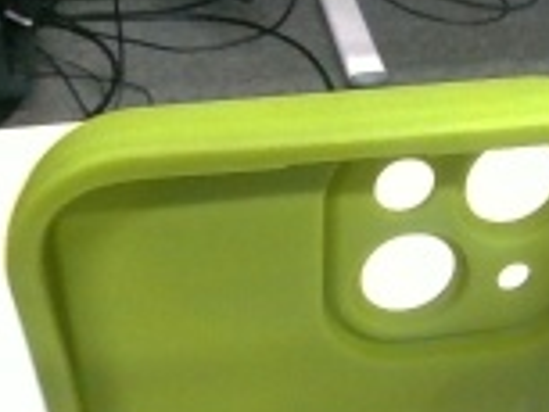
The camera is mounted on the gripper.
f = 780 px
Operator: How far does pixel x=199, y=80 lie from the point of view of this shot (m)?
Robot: 1.43
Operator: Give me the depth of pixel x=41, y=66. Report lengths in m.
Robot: 1.44
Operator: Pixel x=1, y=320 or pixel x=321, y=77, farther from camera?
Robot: pixel x=321, y=77
